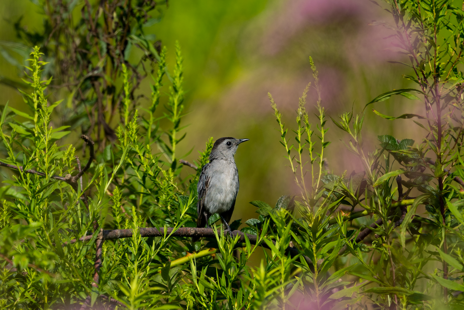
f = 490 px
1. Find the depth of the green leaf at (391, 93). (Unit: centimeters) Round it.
75 centimeters
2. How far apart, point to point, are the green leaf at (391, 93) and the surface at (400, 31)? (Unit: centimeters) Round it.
9 centimeters
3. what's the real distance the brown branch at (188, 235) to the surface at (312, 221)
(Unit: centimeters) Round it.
21 centimeters
